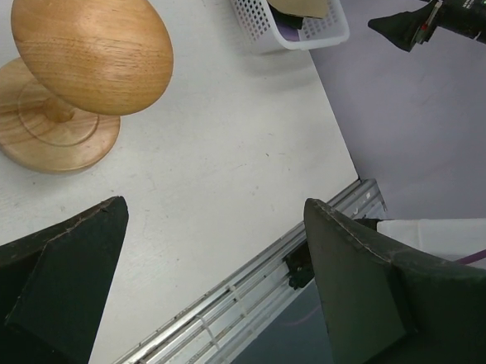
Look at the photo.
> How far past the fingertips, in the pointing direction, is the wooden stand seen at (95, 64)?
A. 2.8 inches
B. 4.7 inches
B.
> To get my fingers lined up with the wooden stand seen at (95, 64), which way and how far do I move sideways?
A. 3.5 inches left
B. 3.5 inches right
A.
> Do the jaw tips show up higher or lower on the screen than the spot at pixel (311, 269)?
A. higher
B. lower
A.
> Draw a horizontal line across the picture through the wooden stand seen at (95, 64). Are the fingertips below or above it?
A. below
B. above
A.
